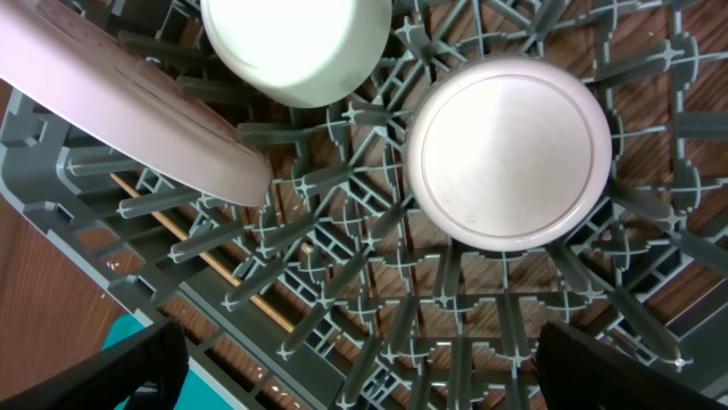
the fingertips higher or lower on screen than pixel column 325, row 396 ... higher
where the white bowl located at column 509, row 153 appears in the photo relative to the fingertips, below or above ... above
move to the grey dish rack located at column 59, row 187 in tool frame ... left 25.9 centimetres, then down 4.6 centimetres, then forward 21.6 centimetres
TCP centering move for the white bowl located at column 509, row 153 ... right 7.2 centimetres, then up 1.9 centimetres
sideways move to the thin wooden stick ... left 18.6 centimetres
